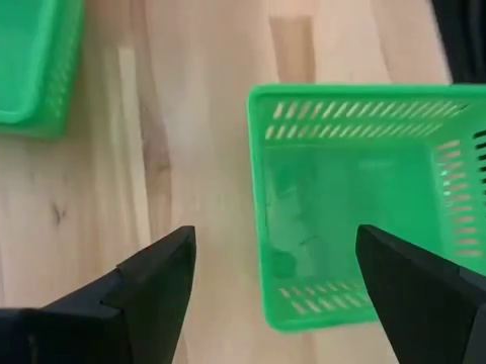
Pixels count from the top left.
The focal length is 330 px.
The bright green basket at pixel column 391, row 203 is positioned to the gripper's right.
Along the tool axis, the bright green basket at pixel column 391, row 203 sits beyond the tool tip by 12 cm.
